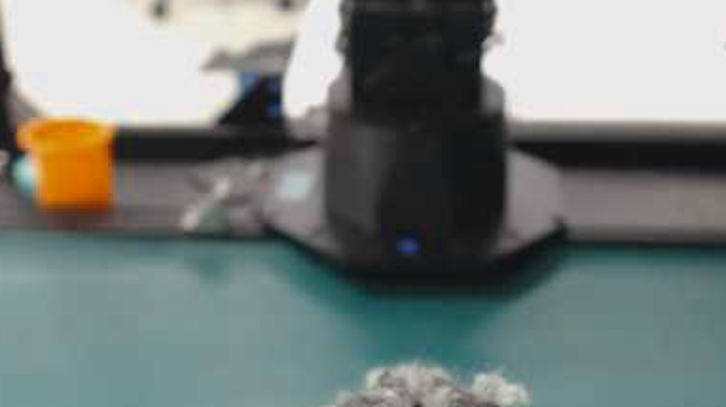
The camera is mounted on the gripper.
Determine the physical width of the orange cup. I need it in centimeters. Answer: 5.2
